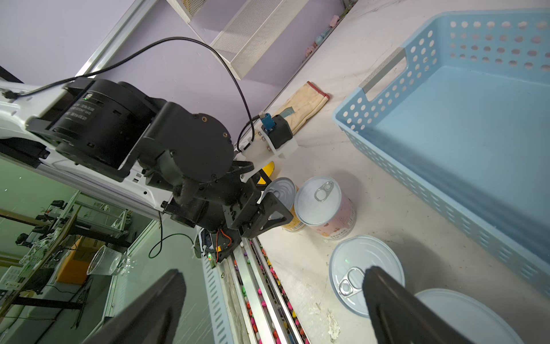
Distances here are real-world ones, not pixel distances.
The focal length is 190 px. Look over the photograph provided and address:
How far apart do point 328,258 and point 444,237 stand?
14.4cm

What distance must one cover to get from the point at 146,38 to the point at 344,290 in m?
0.685

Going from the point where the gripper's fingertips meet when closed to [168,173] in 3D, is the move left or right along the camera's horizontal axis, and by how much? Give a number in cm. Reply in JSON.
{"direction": "left", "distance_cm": 9.0}

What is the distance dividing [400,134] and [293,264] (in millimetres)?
268

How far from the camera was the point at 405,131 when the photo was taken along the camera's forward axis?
314mm

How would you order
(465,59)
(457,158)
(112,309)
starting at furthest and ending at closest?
(112,309)
(465,59)
(457,158)

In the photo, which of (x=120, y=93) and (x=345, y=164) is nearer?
(x=120, y=93)

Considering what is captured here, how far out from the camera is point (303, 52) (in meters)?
0.726

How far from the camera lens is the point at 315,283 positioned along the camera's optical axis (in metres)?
0.288

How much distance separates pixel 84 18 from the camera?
456 millimetres

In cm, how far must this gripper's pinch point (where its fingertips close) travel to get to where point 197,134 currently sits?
11.7

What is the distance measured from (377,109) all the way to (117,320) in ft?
1.266

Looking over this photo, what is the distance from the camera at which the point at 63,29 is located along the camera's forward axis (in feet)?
1.476

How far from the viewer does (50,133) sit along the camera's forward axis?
0.516 ft

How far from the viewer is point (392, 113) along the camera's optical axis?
0.345 meters

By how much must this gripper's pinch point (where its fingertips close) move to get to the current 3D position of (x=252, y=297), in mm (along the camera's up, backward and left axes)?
(-163, -247, 34)

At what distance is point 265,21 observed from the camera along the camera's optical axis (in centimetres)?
48.8

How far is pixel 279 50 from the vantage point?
2.247 feet

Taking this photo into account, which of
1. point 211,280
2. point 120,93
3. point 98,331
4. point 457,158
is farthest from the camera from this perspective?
point 211,280

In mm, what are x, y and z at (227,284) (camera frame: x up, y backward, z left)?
(-218, -386, 88)

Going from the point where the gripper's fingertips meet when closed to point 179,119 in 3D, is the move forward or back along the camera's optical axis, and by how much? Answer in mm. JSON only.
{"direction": "forward", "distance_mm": 57}

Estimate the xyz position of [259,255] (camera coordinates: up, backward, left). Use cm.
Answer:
(-16.7, -39.4, 2.4)

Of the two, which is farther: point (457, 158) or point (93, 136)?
point (457, 158)

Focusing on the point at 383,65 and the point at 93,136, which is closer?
the point at 93,136

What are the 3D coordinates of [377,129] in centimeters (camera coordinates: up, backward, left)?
(6.5, -34.9, -19.1)

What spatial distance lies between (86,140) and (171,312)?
0.157m

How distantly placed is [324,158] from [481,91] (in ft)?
0.788
